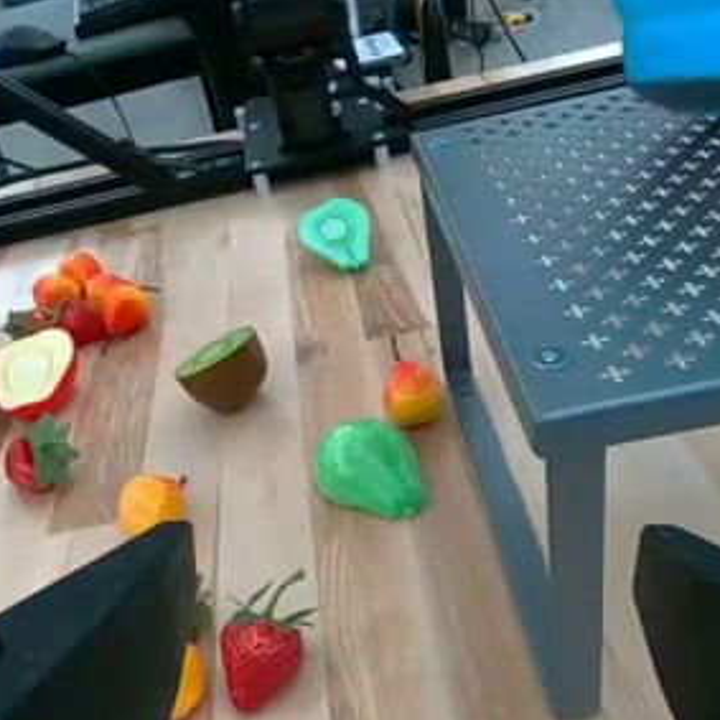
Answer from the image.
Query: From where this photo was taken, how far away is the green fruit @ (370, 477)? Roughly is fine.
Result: Approx. 38 cm.
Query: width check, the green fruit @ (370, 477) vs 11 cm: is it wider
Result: Nope.
